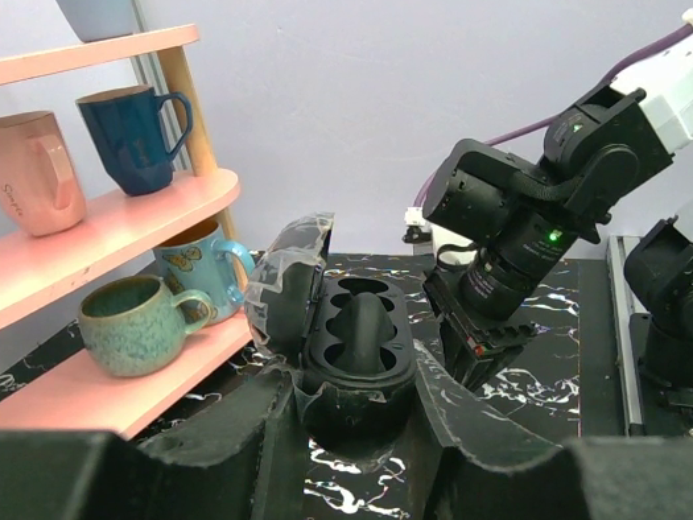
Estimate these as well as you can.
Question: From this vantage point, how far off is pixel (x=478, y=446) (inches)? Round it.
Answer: Looks like 3 in.

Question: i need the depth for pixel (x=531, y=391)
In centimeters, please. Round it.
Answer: 50 cm from the camera.

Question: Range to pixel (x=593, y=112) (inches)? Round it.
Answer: It's roughly 14 in from the lens.

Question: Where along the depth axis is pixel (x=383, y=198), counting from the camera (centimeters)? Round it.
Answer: Roughly 84 cm.

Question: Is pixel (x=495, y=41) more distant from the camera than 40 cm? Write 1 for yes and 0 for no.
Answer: 1

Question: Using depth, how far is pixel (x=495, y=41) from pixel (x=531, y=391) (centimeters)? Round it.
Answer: The distance is about 45 cm.

